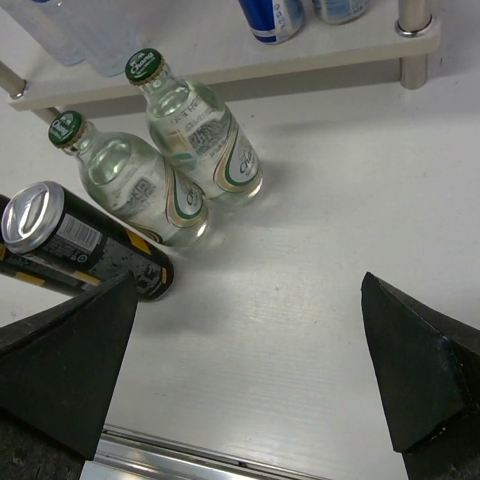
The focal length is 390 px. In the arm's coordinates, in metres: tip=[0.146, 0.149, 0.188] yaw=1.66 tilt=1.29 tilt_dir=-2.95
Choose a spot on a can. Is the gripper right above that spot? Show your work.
Can: at (51, 227)
Spot straight below the gripper: (334, 345)
Offset right in the image: about -0.158 m
Offset up in the image: about 0.065 m
Image right, in the arm's axes = (cos(yaw), sin(yaw)) = (cos(1.66), sin(1.66)) = (-0.089, 0.996)
Image up, in the arm's axes = (-sin(yaw), cos(yaw)) = (-0.996, -0.089)
Move = offset right * image right + offset up * image up = -0.158 * (-0.089, 0.996) + 0.065 * (-0.996, -0.089) = (-0.051, -0.163) m
New position = tip + move = (0.146, 0.149) + (-0.051, -0.163) = (0.095, -0.014) m
Length of the move = sqrt((-0.051)^2 + (-0.163)^2) = 0.171 m
Lined up (within 0.02 m)? 0.171 >= 0.02, so no
